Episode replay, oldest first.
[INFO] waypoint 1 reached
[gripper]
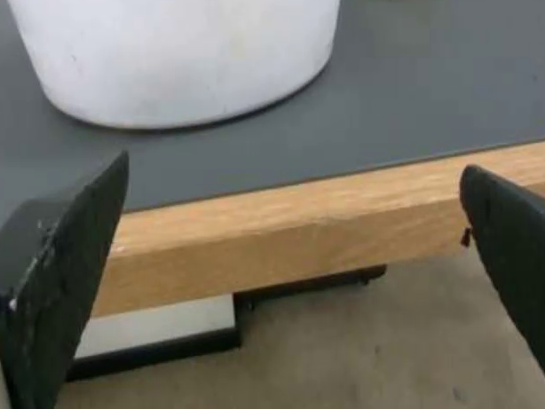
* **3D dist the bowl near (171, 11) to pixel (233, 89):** 4.7 centimeters
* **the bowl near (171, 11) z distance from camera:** 19.9 centimeters
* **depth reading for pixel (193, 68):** 21.9 centimeters
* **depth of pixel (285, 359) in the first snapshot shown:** 110.6 centimeters
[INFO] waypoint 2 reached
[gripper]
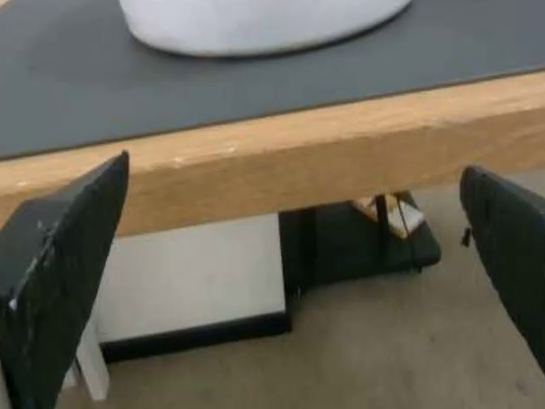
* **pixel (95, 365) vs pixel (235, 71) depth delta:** 82.3 centimeters
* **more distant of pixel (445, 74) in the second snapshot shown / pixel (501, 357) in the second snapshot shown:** pixel (501, 357) in the second snapshot shown
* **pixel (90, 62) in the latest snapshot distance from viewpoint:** 25.6 centimeters
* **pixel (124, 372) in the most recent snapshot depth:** 110.2 centimeters
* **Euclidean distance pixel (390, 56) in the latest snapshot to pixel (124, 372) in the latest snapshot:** 105.4 centimeters
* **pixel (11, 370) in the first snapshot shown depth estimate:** 7.8 centimeters
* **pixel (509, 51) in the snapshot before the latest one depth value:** 29.7 centimeters
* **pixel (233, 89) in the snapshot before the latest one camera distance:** 23.2 centimeters
